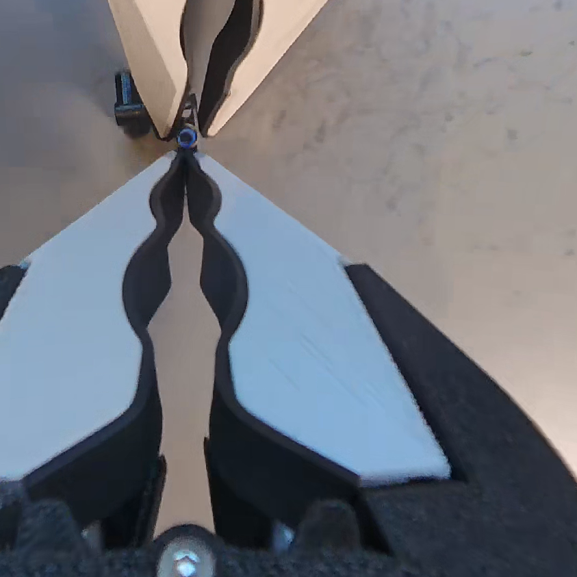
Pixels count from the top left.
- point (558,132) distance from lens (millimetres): 179
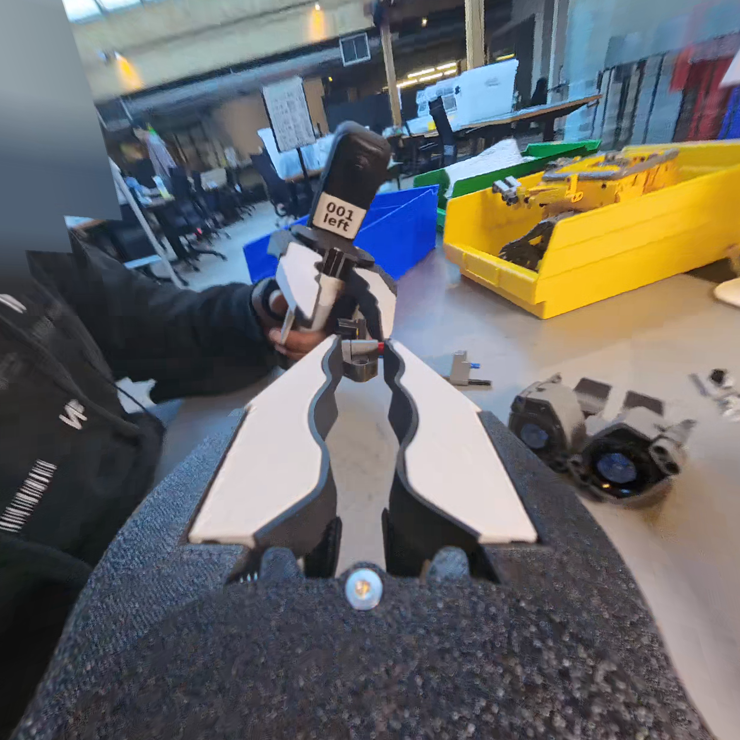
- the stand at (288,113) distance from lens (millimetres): 1979
